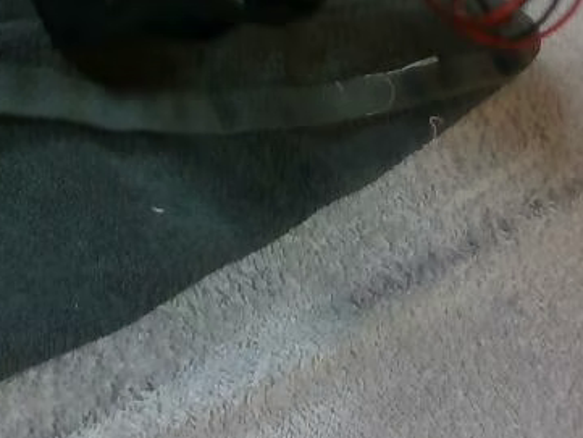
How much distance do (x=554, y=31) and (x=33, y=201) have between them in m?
0.26

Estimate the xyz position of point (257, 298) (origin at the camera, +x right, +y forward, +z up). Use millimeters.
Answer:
(-11, 324, -26)

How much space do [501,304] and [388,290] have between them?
0.05m

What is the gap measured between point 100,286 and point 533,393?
0.17m

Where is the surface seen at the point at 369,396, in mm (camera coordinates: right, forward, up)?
(26, 335, -60)

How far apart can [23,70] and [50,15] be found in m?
0.02

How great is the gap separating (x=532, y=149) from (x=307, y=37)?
0.11 metres

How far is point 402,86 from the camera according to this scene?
0.39 metres

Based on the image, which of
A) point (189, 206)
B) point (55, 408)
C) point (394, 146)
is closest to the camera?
point (55, 408)

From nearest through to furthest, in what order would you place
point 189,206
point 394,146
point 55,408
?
point 55,408 → point 189,206 → point 394,146

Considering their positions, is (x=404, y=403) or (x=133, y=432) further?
(x=404, y=403)

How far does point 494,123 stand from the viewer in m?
0.41

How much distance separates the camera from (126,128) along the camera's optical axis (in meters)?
0.32

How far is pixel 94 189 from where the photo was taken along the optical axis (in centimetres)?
30.6

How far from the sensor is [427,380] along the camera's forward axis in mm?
350

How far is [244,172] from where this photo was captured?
337 millimetres

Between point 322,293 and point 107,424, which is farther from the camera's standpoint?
point 322,293

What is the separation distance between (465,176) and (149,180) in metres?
0.14

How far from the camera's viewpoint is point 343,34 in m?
0.38

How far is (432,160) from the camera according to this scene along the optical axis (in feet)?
1.26

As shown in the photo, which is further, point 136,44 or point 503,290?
point 503,290

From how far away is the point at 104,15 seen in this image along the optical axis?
27.3 centimetres

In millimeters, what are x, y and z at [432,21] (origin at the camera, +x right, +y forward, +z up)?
(57, 407, 80)
